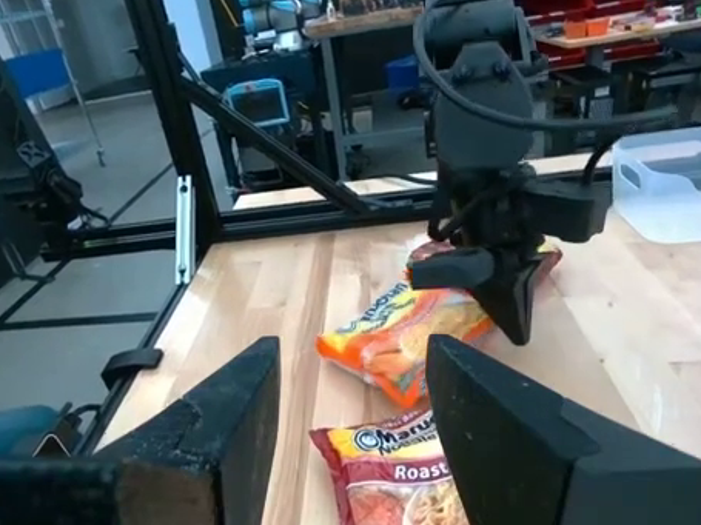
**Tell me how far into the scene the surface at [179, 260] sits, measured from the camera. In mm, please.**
Approx. 626 mm.

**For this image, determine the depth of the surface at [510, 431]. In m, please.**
Approx. 0.073 m.

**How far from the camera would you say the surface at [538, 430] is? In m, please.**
Approx. 0.067 m.

